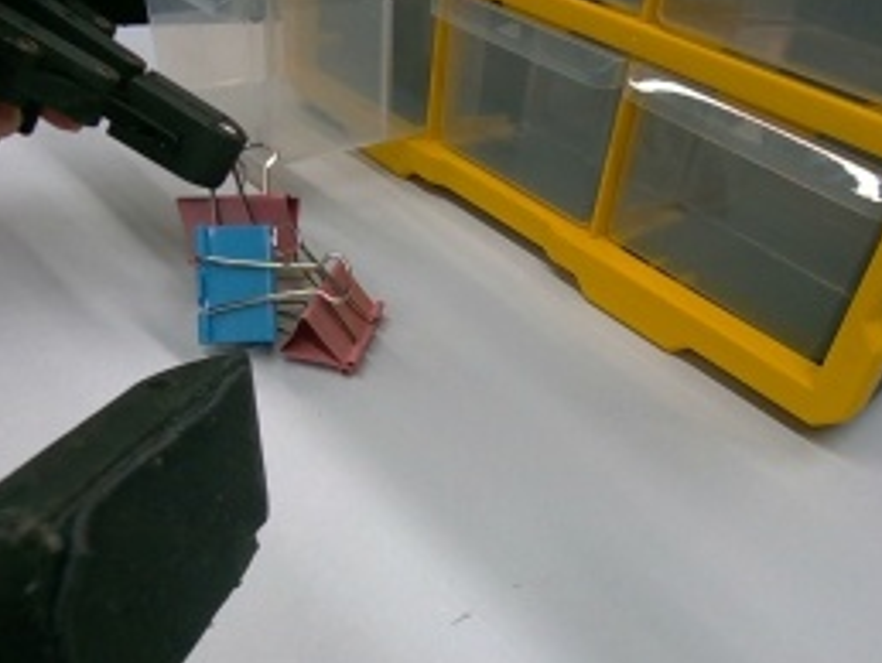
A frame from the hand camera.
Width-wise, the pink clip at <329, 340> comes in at 2.7 centimeters.
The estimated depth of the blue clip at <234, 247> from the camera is 26.1 centimeters.
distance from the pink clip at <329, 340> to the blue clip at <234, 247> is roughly 4.6 centimeters
